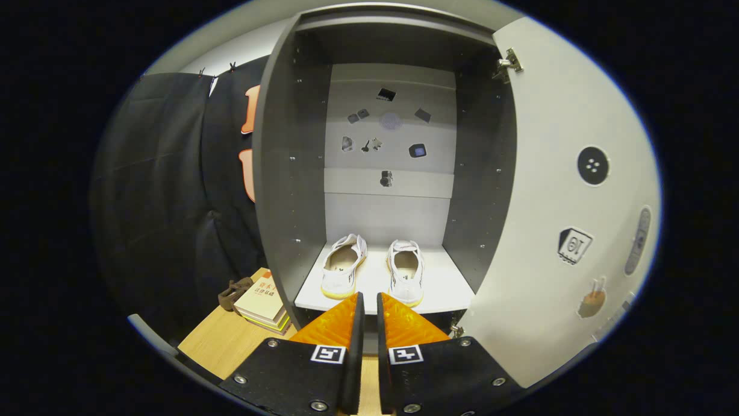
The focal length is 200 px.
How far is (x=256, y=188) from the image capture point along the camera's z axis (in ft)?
0.735

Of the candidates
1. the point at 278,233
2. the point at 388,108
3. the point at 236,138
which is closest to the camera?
the point at 278,233

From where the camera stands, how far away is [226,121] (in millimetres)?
724

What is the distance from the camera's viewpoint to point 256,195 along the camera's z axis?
226 mm

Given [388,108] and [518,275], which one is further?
[388,108]

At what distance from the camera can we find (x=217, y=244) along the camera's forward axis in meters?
0.821

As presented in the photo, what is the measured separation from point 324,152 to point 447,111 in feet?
1.196

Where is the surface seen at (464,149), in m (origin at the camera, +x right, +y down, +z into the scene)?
(0.232, -0.168, 0.429)

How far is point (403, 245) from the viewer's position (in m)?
0.455

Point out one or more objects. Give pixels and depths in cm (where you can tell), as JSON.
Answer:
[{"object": "shoe cabinet", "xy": [288, 168], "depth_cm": 29.6}, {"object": "white shelf", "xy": [456, 290], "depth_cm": 34.0}, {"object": "hinge", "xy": [509, 61]}]

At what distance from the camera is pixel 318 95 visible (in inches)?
15.15

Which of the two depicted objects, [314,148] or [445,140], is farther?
[445,140]

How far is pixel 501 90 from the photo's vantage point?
21.7 cm

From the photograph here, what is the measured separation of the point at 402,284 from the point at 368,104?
50.4 centimetres

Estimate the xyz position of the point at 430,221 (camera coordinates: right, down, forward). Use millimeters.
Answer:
(171, 43, 536)

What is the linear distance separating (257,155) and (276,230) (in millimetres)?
126

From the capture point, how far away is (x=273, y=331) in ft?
1.501

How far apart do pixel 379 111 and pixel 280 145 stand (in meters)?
0.326
